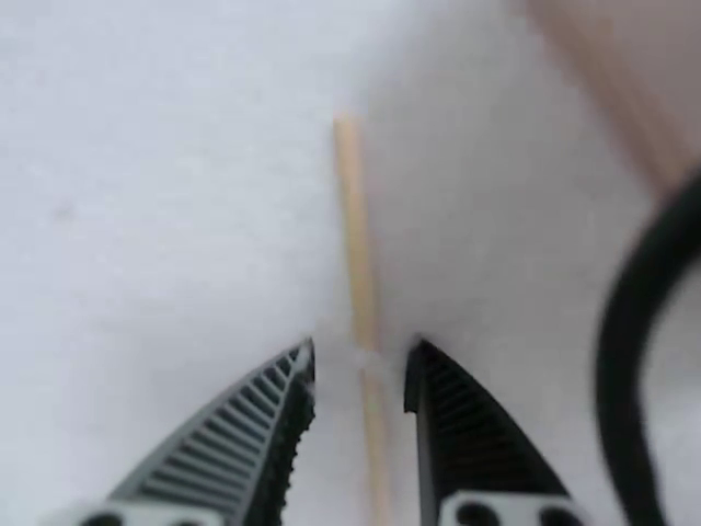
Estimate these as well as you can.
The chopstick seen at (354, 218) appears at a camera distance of 124 mm.
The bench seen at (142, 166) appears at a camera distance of 122 mm.
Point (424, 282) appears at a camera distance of 131 mm.
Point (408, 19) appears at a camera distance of 106 mm.
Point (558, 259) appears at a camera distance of 128 mm.
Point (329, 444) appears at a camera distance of 156 mm.
